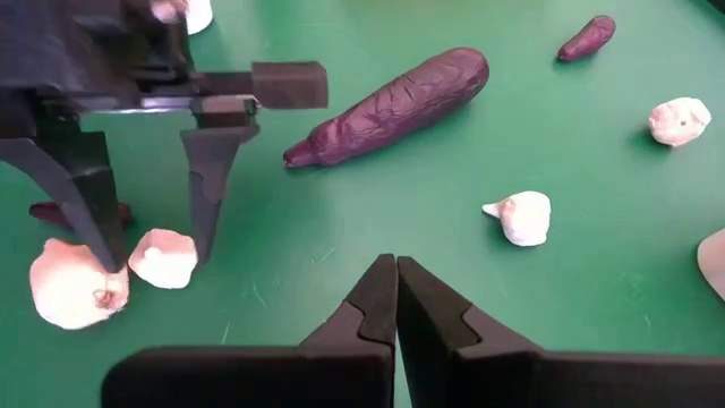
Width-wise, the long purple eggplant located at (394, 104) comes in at 4 cm.
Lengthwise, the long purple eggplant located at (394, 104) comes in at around 16 cm.
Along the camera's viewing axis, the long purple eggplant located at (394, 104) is 24 cm out.
